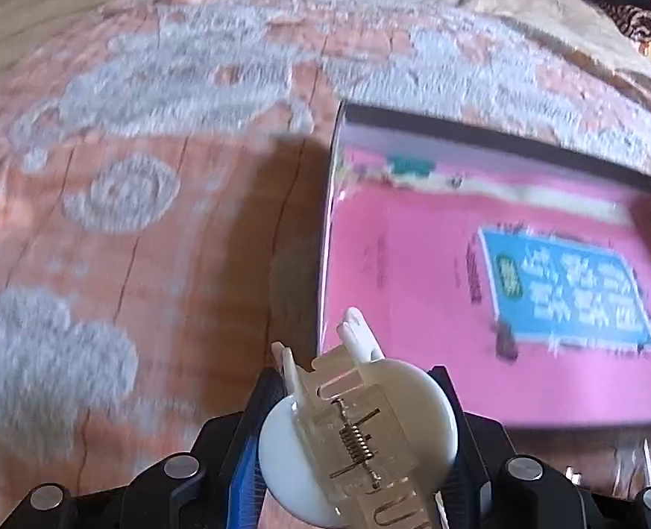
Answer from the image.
What depth does the camera see the point at 355,171 at? Answer in centimetres. Roughly is fine. Number only.
=> 31
In the actual world, the point at 501,293 is how far from the point at 488,340? Answer in centimetres. Roughly is fine. Number only.
=> 3
Compute the norm of the vector from the point at 355,171 to the point at 441,414. Answer in centimetres. Roughly is fine. Number only.
=> 24
In three-dimensional space, how far apart are the point at 371,219 and the point at 382,487? Answer in centimetres. Roughly is fine. Number only.
=> 21
How far away from the viewer does the point at 441,414 sit? Answer in centimetres. Roughly is fine. Number only.
=> 9
